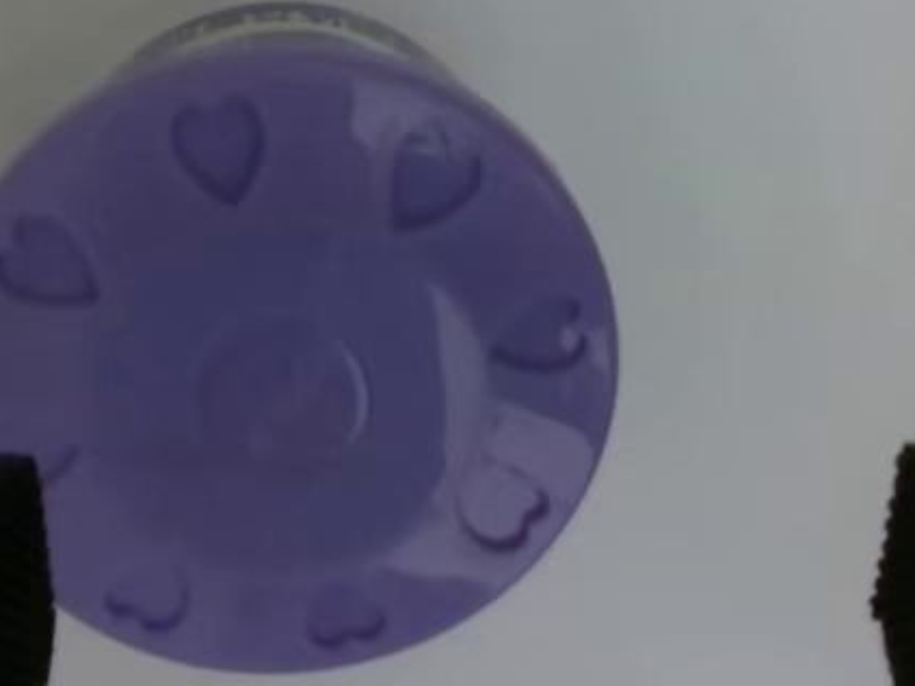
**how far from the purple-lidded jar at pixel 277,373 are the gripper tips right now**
0.9 in

